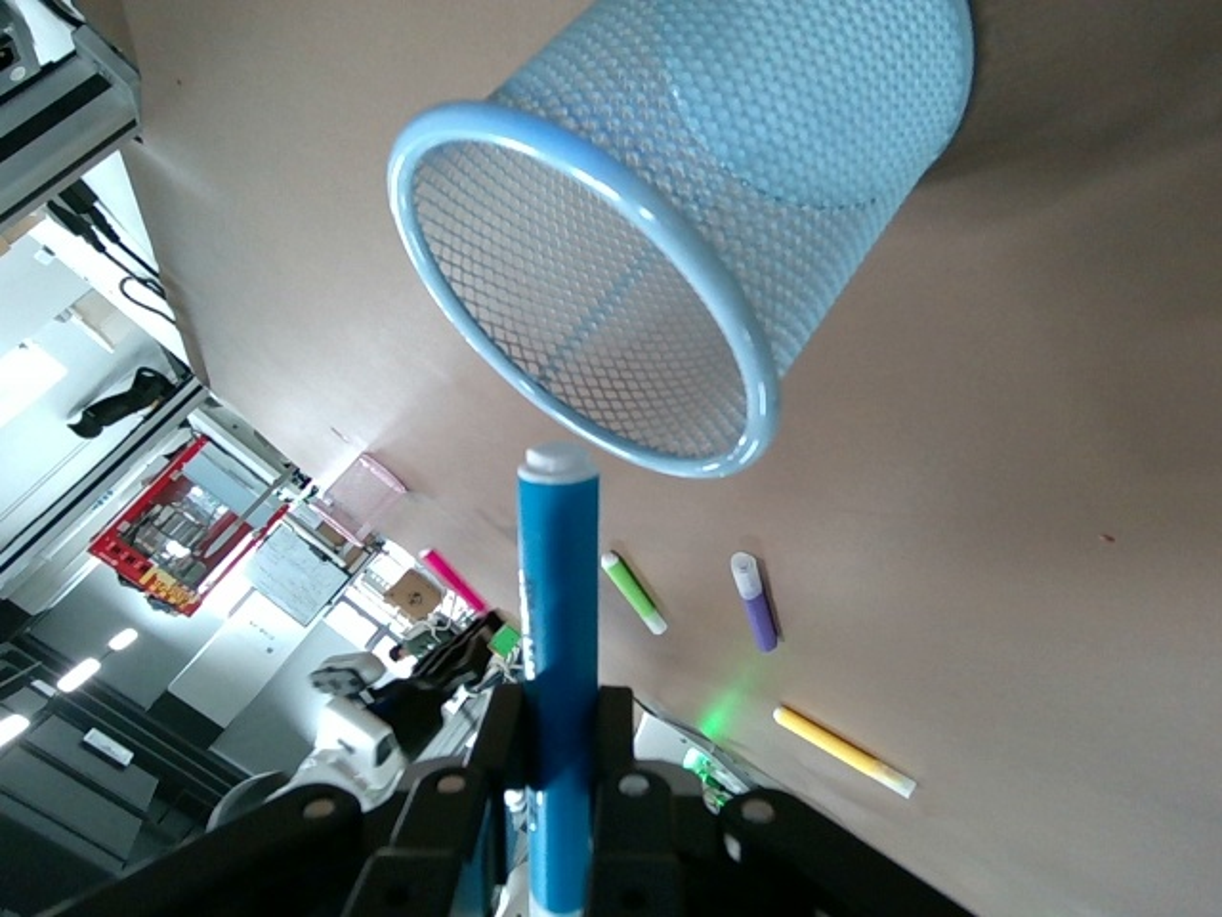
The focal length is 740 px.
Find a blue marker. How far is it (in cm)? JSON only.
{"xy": [560, 669], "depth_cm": 14.3}
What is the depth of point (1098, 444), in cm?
21.4
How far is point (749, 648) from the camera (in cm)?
60.3
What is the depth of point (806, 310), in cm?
13.2
